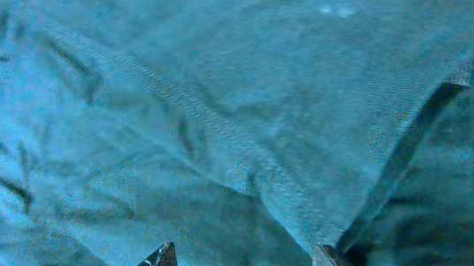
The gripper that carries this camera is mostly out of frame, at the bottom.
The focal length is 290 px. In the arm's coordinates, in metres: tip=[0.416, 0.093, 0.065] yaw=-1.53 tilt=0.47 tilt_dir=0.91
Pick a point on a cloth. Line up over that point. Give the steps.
Cloth: pixel (218, 170)
Where the gripper would land: (298, 198)
Gap right in the image ≈ -0.048 m
Gap up in the image ≈ 0.014 m
Image right, in the arm's axes = (cos(yaw), sin(yaw)) = (cos(-1.53), sin(-1.53)) = (0.041, -0.999)
Image up, in the arm's axes = (-sin(yaw), cos(yaw)) = (0.999, 0.041)
Move = gap right * image right + gap up * image up = -0.048 * (0.041, -0.999) + 0.014 * (0.999, 0.041) = (0.012, 0.049) m
New position = tip + move = (0.416, 0.093) + (0.012, 0.049) = (0.428, 0.142) m
Distance to move = sqrt(0.012^2 + 0.049^2) = 0.050 m
Lined up to begin with (within 0.02 m)? 0.050 >= 0.02, so no
